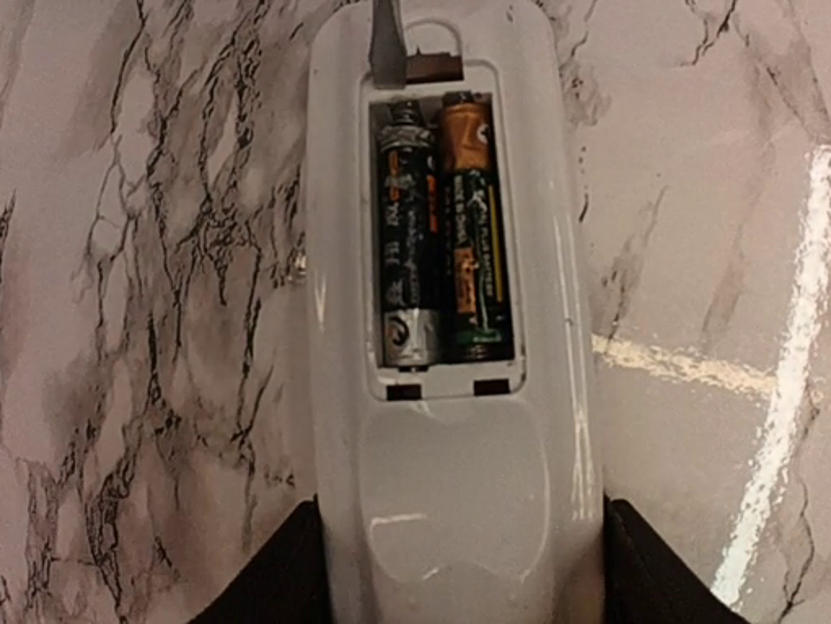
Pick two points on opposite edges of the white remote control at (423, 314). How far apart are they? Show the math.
Actual size ≈ 4.6 cm
Endpoints: (308, 322), (583, 304)
Apparent size = √((583 - 308)² + (322 - 304)²) = 276 px
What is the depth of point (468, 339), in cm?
8.7
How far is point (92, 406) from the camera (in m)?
0.116
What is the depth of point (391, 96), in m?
0.094
